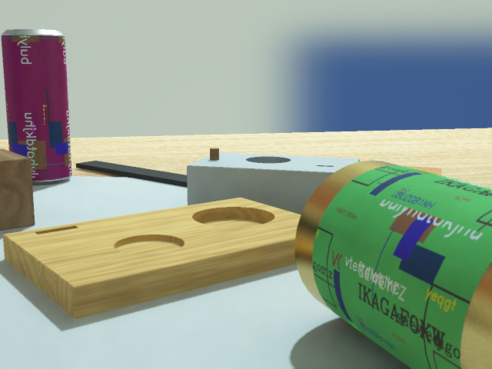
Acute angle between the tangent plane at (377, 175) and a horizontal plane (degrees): 19
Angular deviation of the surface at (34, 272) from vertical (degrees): 0
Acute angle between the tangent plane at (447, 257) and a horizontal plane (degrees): 53
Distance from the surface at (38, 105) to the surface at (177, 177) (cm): 13.5
